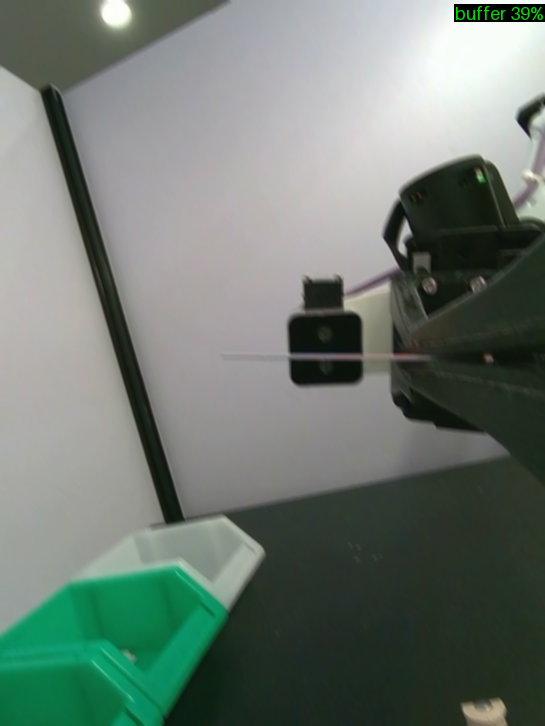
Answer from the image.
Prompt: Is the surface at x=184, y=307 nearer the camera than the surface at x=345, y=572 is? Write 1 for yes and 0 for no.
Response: 0

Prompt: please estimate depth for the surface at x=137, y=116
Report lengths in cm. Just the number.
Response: 90.5

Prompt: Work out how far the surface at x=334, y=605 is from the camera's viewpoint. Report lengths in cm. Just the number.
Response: 43.4

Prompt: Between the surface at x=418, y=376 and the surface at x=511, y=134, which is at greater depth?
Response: surface at x=511, y=134

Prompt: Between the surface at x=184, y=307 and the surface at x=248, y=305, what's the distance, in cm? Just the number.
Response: 13.8

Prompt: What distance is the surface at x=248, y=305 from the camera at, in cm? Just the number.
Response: 86.6

